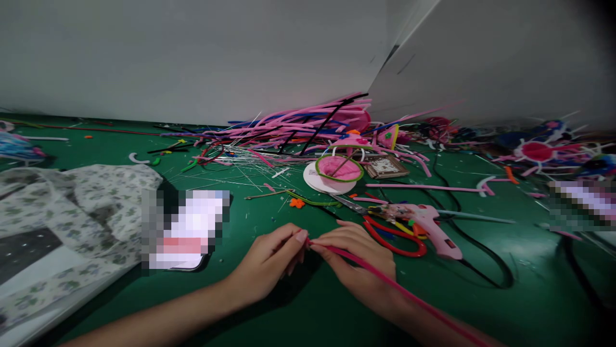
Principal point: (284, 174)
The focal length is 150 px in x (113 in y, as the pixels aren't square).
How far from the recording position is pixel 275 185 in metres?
0.328

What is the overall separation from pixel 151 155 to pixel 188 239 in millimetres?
302

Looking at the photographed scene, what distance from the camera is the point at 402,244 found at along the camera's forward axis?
250 millimetres

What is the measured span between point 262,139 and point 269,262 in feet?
1.229

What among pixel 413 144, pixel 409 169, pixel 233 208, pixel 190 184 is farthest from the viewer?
pixel 413 144

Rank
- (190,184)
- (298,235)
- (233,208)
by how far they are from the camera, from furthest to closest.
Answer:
(190,184) → (233,208) → (298,235)

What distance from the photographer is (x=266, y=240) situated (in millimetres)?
181

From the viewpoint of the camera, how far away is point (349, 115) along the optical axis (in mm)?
442

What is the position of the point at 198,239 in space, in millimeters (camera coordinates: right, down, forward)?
(-137, 137, 238)

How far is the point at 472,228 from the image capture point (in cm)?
28.7

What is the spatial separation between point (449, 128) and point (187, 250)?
2.833ft

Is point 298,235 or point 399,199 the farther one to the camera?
point 399,199

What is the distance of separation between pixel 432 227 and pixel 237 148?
454mm

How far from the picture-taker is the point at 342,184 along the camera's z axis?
323 millimetres

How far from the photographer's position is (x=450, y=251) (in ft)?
0.741

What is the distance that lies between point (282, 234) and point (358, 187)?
0.234 meters

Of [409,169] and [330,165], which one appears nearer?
[330,165]

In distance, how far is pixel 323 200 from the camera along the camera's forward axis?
0.994ft

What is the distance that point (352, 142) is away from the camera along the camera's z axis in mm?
346

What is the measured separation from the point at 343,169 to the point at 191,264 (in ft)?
1.117

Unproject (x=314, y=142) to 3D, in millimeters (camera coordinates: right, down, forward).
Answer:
(92, -132, 458)

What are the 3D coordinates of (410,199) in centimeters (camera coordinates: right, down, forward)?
(27.4, 7.2, 32.5)

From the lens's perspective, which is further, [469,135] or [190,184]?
[469,135]
